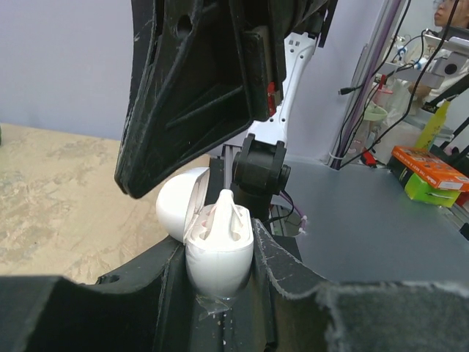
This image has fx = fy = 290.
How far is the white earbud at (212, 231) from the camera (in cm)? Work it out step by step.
Actual size: about 5.0 cm
Endpoints: (182, 174), (242, 289)
Size in pixels = sqrt((242 - 182)^2 + (289 - 174)^2) = 130 px
Distance = focal length * actual size / size in pixels = 290 * 5.0 / 130 = 11.2 cm
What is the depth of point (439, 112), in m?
0.769
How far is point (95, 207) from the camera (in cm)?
47.7
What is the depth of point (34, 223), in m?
0.423
